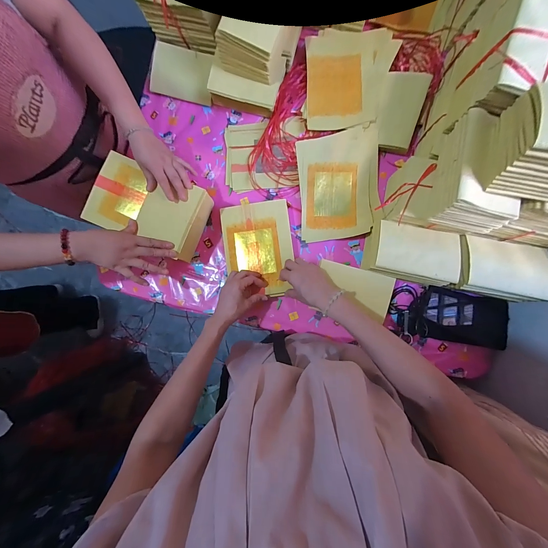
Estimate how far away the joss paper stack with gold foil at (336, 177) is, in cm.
60.6
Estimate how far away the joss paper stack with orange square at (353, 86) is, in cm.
60.3
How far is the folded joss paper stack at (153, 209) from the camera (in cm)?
59.1
